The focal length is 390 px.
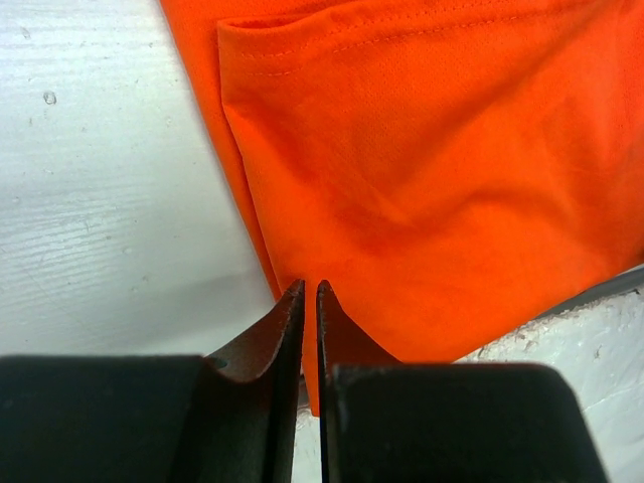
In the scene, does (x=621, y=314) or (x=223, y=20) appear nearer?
(x=223, y=20)

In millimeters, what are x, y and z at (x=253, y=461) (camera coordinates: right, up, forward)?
(-13, -37, 67)

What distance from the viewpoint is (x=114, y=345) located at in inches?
6.76

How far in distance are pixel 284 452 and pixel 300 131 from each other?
0.12 meters

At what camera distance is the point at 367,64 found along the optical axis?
160mm

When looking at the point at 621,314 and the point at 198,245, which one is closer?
the point at 198,245

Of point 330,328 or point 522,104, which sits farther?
point 522,104

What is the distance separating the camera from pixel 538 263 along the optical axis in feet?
0.74

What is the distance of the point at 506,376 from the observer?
0.114 ft

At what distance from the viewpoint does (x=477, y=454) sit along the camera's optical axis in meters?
0.03

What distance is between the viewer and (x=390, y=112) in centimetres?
16.7

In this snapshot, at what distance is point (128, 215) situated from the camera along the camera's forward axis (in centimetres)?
15.9

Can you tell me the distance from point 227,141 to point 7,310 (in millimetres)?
111

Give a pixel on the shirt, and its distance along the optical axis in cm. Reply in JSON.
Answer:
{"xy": [433, 181], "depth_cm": 18.5}

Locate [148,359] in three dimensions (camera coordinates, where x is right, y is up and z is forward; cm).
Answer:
(-1.6, -1.1, 3.6)

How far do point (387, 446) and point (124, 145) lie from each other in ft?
0.52

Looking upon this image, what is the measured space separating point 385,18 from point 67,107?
0.414ft

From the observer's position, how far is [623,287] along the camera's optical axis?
267 mm
